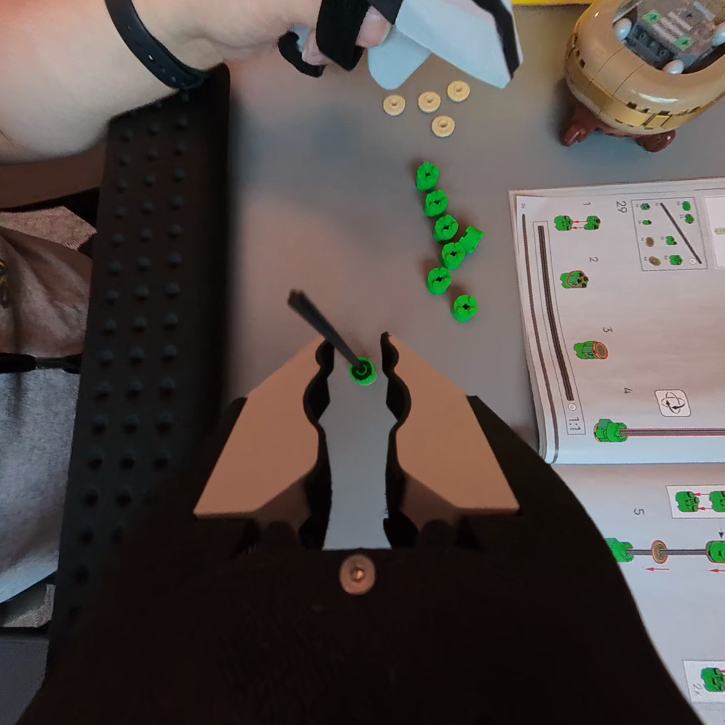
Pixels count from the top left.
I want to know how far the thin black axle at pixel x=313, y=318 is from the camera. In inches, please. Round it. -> 4 inches
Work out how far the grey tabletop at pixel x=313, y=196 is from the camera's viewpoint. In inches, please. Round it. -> 9 inches
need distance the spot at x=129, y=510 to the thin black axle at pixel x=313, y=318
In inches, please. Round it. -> 7 inches
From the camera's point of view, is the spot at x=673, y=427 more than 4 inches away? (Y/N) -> Y
